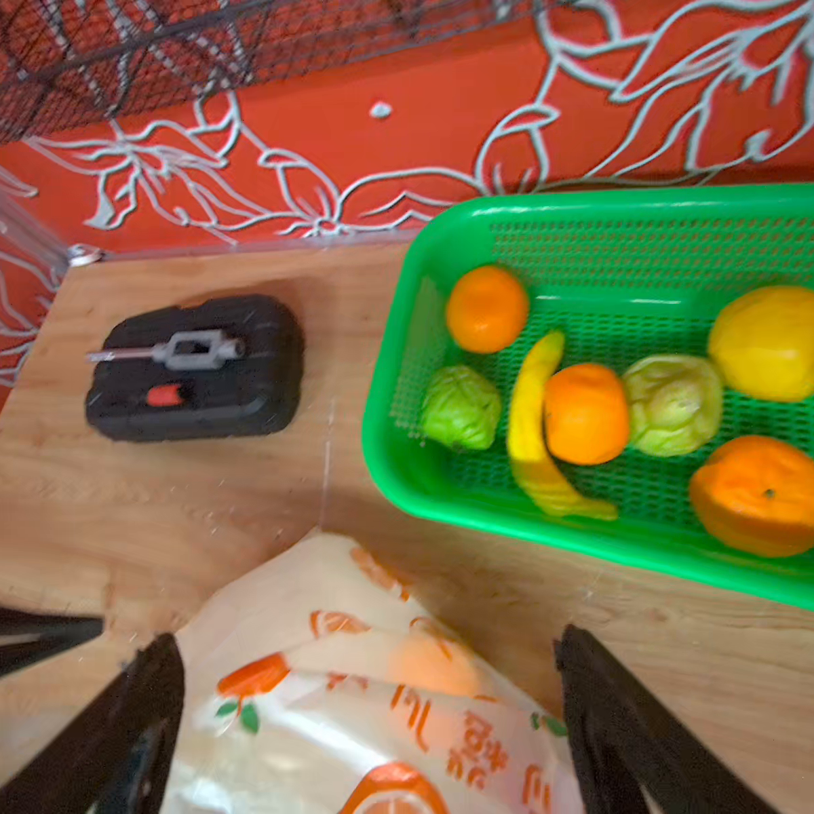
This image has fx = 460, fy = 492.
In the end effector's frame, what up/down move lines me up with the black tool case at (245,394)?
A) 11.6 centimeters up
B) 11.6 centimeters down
B)
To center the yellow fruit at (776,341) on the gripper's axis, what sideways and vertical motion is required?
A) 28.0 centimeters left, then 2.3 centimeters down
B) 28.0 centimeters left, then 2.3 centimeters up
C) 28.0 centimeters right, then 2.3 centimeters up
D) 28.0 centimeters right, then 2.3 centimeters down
D)
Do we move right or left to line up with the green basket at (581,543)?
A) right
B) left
A)
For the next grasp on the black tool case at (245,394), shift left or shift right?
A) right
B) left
B)
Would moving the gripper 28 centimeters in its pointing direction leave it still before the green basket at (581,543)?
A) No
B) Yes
A)
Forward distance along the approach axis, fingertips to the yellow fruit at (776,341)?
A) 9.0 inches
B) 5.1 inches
A)
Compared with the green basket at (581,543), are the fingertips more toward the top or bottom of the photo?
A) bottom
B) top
A)
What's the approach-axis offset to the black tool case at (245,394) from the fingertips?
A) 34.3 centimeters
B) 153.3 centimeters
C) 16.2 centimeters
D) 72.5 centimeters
A)
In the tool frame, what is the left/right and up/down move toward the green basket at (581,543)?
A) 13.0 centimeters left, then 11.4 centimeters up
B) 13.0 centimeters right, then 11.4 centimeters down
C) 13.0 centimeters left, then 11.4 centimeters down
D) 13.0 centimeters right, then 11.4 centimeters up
B)
